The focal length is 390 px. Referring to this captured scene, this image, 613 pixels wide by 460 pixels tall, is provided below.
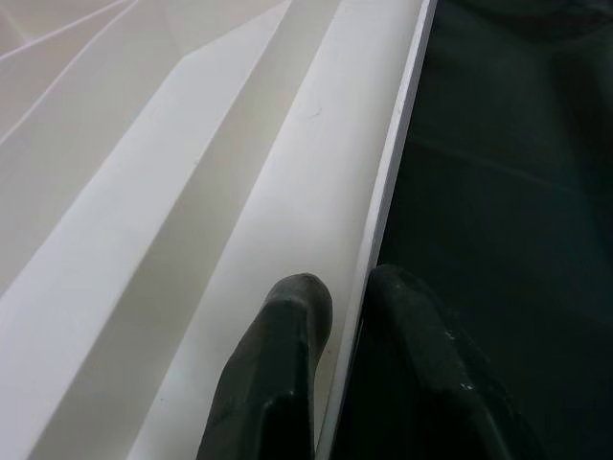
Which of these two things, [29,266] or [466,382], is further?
[29,266]

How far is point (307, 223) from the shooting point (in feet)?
0.522

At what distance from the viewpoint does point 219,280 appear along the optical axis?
147mm

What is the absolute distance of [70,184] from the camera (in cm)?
18.4

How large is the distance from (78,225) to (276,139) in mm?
100

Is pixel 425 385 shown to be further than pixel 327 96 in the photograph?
No

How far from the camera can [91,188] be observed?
0.191 meters

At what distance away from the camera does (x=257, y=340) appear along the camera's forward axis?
6.9 centimetres

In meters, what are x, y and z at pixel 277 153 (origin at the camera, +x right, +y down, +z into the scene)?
(-0.016, -0.035, 0.181)

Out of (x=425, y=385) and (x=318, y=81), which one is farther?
(x=318, y=81)

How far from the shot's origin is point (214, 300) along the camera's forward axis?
5.57 inches

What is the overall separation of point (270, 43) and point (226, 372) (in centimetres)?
16.7

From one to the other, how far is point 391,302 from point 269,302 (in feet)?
0.080

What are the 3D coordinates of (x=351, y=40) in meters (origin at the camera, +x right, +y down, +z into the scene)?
(0.021, -0.100, 0.205)

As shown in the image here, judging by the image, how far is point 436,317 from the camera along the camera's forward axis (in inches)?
2.77

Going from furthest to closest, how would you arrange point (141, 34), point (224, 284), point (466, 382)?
point (141, 34) > point (224, 284) > point (466, 382)

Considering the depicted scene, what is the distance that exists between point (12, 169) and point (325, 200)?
0.127m

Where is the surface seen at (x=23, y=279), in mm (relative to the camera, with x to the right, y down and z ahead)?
(-122, 21, 165)

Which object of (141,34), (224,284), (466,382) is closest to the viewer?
(466,382)

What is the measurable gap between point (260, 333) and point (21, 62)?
0.655ft

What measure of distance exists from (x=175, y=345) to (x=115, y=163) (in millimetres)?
113

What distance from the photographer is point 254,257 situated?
153 millimetres

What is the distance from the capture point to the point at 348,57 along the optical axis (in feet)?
0.658
